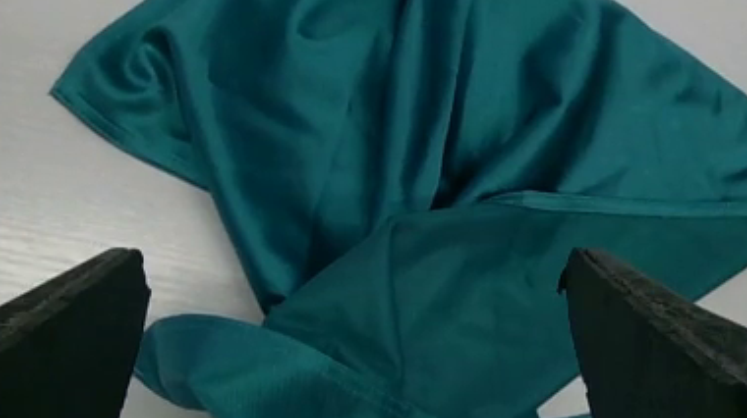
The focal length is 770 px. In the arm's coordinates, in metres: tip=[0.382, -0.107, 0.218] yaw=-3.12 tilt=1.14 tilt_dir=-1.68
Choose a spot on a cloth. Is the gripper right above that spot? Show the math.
Cloth: pixel (411, 120)
Where the gripper would land: (251, 320)
Offset right in the picture ≈ 0.072 m
Offset up in the picture ≈ 0.094 m
Picture right, in the arm's axes = (cos(yaw), sin(yaw)) = (cos(-3.12), sin(-3.12)) = (-1.000, -0.022)
Picture up, in the arm's axes = (-sin(yaw), cos(yaw)) = (0.022, -1.000)
Move = offset right × picture right + offset up × picture up = 0.072 × (-1.000, -0.022) + 0.094 × (0.022, -1.000) = (-0.070, -0.096) m
Goal = tip + move = (0.382, -0.107) + (-0.070, -0.096) = (0.312, -0.203) m
Distance to move = √((-0.070)² + (-0.096)²) = 0.119 m
Lined up (within 0.02 m)? 0.119 ≥ 0.02, so no
